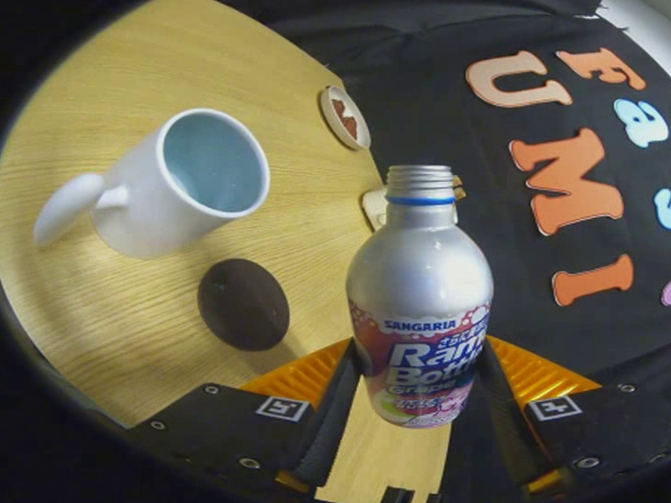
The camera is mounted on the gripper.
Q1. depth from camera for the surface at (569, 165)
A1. Approximately 657 mm.

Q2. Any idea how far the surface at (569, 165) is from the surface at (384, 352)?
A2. Approximately 940 mm.

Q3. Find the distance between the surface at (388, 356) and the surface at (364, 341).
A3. Approximately 13 mm.

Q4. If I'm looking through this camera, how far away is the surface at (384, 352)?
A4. Approximately 120 mm.

